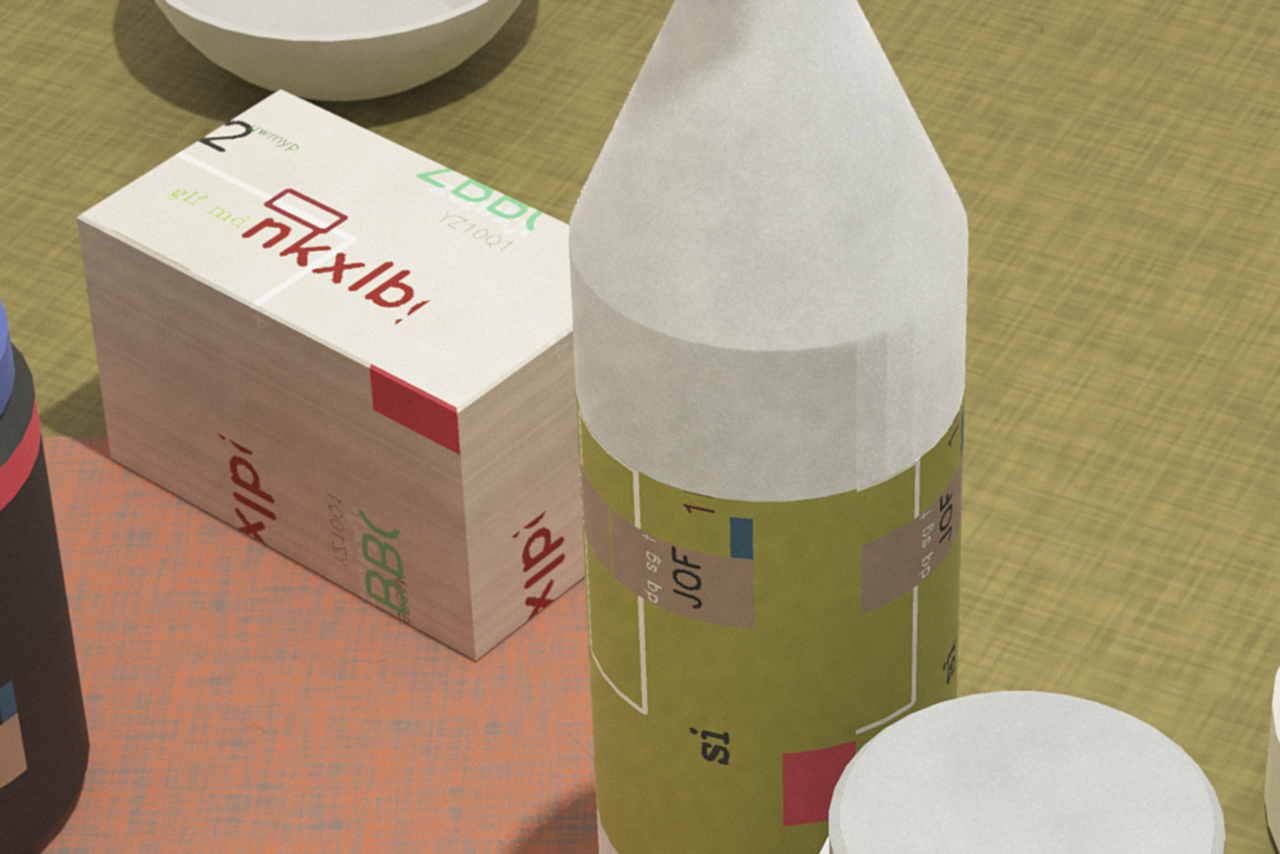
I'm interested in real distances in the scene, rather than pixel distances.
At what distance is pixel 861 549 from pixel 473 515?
6.90 inches

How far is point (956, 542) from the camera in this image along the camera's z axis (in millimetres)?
792

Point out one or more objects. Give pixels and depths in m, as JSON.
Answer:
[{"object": "box", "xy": [348, 364], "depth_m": 0.916}]

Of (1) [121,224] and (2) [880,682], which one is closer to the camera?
(2) [880,682]

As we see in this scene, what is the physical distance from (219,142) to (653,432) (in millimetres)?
267

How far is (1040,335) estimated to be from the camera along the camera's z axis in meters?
1.039

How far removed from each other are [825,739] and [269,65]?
377 mm

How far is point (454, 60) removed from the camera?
3.662 ft

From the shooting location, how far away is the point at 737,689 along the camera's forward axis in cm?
78.1

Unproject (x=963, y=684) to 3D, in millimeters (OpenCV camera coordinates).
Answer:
(76, 60, 934)

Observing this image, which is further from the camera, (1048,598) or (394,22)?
(394,22)

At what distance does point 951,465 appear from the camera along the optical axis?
774mm

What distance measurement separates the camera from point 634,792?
0.815 metres

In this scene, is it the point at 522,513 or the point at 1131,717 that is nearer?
the point at 1131,717

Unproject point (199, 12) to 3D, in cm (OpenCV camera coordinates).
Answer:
(-12.1, -11.4, 110.0)

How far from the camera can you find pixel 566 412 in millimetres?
932

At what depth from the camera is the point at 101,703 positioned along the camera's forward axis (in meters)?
0.936

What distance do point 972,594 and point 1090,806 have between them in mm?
237
